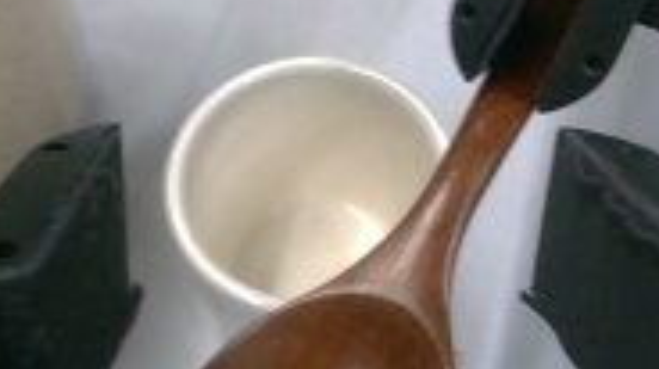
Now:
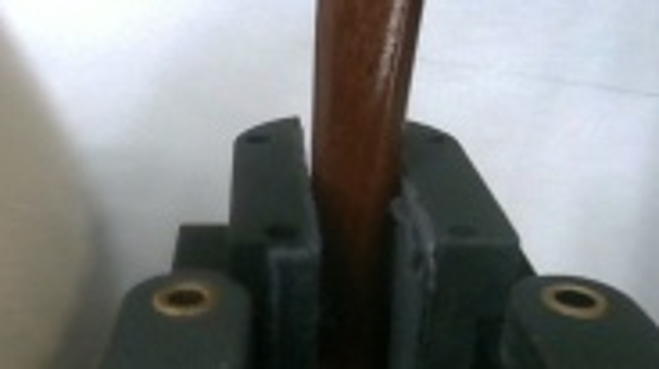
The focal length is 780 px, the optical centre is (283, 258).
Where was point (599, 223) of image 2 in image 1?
hidden
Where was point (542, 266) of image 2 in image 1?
hidden
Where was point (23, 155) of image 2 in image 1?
out of view
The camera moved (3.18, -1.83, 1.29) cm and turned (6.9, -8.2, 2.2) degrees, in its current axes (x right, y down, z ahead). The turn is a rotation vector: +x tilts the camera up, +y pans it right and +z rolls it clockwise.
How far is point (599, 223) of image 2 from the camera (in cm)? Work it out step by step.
Same point in image 1: hidden, so can't triangulate
Estimated depth ≈ 22.9 cm
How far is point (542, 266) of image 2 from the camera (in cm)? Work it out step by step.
Same point in image 1: hidden, so can't triangulate
Estimated depth ≈ 22.6 cm
